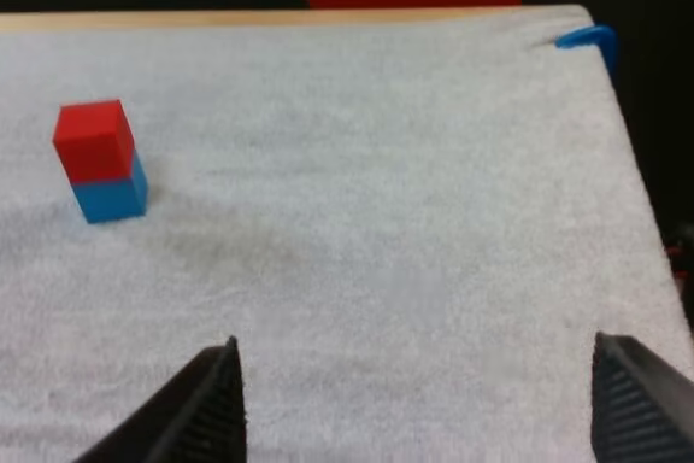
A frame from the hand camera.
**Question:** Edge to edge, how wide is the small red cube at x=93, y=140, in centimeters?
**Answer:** 5.1 cm

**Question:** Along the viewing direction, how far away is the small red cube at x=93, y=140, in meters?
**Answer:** 0.472 m

